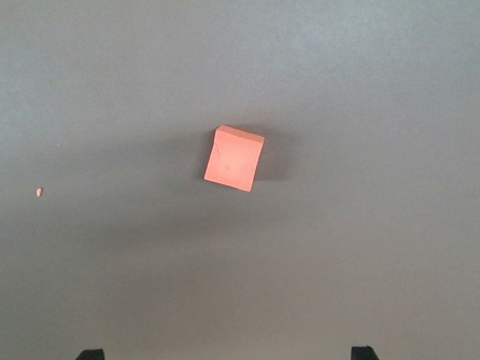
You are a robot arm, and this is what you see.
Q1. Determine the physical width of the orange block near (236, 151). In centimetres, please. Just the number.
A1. 5.6

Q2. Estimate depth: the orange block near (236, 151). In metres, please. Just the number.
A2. 0.500

